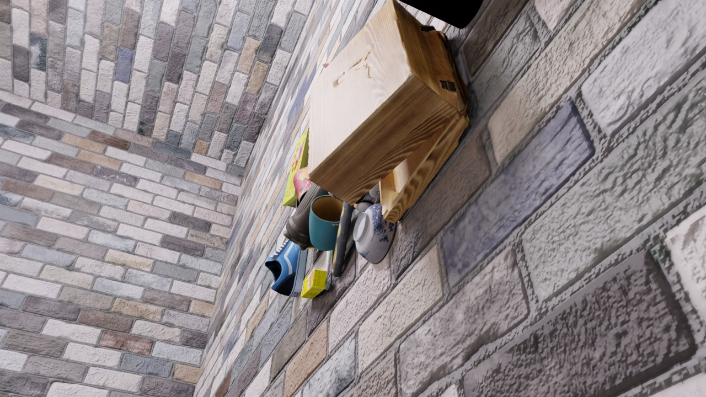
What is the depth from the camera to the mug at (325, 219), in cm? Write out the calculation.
Edges: (328, 194), (318, 249)
Actual size across the view ≈ 12.1 cm
Size in pixels = √((328 - 318)² + (249 - 194)²) = 56 px
Focal length ≈ 510 px
Distance = focal length × actual size / size in pixels = 510 × 12.1 / 56 = 110.2 cm
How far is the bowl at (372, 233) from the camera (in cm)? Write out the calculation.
Edges: (375, 203), (375, 264)
Actual size across the view ≈ 10.7 cm
Size in pixels = 264 - 203 = 61 px
Distance = focal length × actual size / size in pixels = 510 × 10.7 / 61 = 89.5 cm
